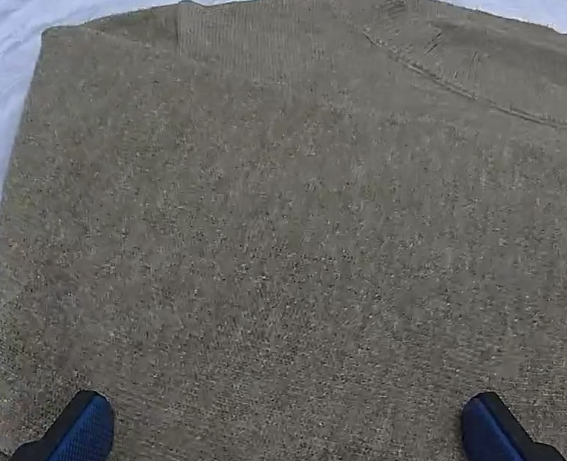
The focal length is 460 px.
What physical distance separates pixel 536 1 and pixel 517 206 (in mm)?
190

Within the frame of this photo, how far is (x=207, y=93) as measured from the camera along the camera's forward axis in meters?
0.16

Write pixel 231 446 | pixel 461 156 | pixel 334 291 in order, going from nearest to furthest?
pixel 231 446, pixel 334 291, pixel 461 156

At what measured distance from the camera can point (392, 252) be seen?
0.13 meters

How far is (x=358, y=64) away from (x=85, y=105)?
10.9 cm

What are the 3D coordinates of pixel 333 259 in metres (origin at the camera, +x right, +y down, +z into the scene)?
(0.014, 0.008, 0.127)

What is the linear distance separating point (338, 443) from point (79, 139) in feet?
0.42

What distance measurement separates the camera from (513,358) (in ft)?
0.36

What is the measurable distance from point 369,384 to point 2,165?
160 millimetres

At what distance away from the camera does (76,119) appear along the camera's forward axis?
0.15m

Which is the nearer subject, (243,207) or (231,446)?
(231,446)

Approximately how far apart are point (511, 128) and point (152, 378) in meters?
0.16

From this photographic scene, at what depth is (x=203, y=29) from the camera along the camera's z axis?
0.609 feet

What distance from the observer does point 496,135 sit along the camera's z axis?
0.16m

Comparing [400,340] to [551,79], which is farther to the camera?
[551,79]

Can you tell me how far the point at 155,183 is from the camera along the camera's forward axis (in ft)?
0.46

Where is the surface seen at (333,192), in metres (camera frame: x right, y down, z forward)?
(0.015, -0.012, 0.140)

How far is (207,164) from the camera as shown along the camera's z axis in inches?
5.67

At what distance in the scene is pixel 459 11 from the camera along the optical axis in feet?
0.70

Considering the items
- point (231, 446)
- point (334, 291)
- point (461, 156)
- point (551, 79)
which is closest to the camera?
point (231, 446)

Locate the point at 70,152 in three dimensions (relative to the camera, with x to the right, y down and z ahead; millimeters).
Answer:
(-73, -28, 145)

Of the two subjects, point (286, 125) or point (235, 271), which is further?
point (286, 125)

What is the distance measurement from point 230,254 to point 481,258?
0.07 meters
